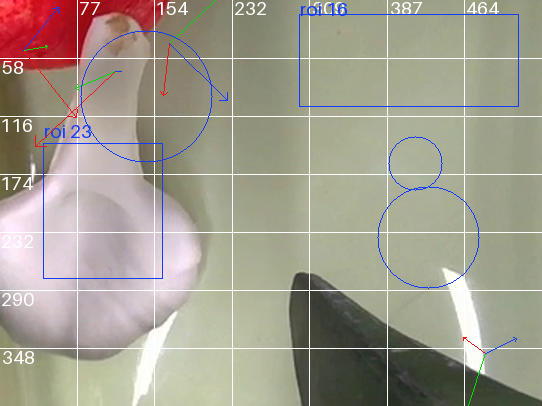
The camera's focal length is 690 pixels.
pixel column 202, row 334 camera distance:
209 millimeters
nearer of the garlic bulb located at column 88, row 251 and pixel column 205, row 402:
The garlic bulb located at column 88, row 251
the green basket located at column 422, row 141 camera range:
198 millimeters
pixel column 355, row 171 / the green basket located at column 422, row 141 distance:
19 millimeters
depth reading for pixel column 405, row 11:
192 millimeters
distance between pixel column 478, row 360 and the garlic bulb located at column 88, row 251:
116 millimeters
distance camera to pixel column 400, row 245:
204 millimeters
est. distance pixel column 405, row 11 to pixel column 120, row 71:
86 millimeters
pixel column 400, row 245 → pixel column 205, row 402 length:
76 millimeters
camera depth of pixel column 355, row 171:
200 millimeters
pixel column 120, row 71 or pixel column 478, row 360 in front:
Pixel column 120, row 71
